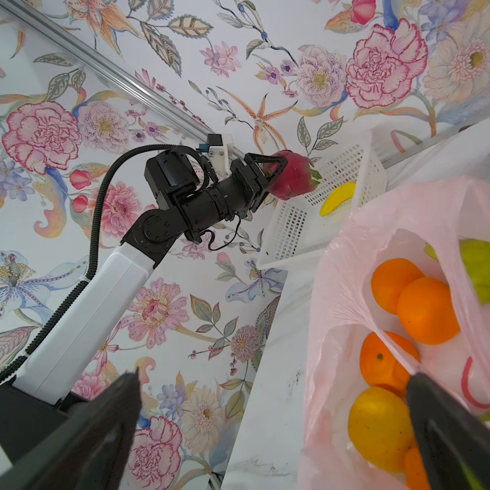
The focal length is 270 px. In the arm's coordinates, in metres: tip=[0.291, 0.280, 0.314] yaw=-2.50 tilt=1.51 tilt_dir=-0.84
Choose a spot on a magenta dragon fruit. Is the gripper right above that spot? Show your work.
Magenta dragon fruit: at (292, 177)
Going straight down, the gripper lands: right of the image
Offset right in the image ≈ -0.058 m
Offset up in the image ≈ 0.430 m
Image right, in the arm's axes = (cos(yaw), sin(yaw)) = (cos(-2.50), sin(-2.50)) = (-0.801, -0.598)
Image up, in the arm's axes = (-sin(yaw), cos(yaw)) = (0.598, -0.801)
Move = offset right * image right + offset up * image up = -0.058 * (-0.801, -0.598) + 0.430 * (0.598, -0.801) = (0.304, -0.310) m
Goal = tip + move = (0.291, 0.280) + (0.304, -0.310) = (0.595, -0.030) m
Length of the move = sqrt(0.304^2 + (-0.310)^2) = 0.434 m
Lined up (within 0.02 m)? 0.434 >= 0.02, so no
